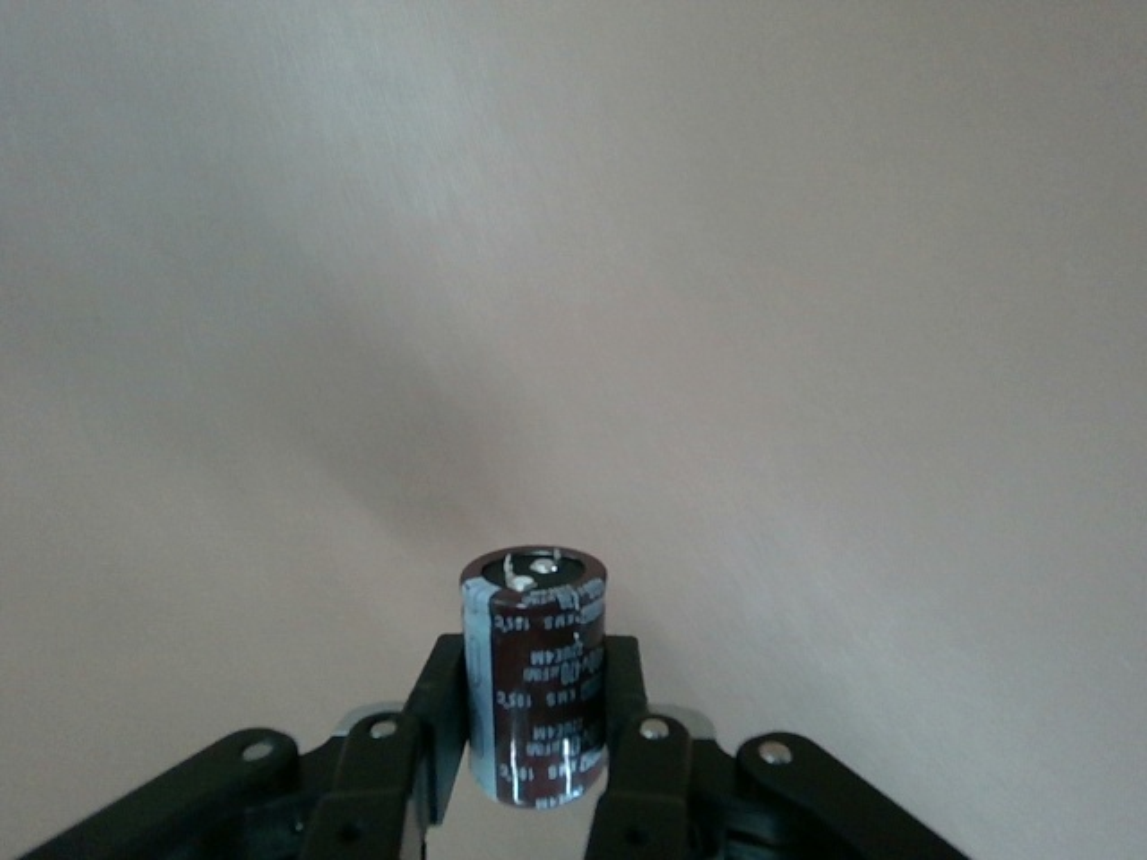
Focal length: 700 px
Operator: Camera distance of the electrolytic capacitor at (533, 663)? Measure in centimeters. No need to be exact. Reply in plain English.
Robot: From where the picture was taken, the electrolytic capacitor at (533, 663) is about 13 cm away.
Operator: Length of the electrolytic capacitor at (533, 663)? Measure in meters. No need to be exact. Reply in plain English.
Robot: The longest side of the electrolytic capacitor at (533, 663) is approximately 0.05 m.
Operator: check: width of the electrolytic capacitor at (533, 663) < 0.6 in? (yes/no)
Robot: No
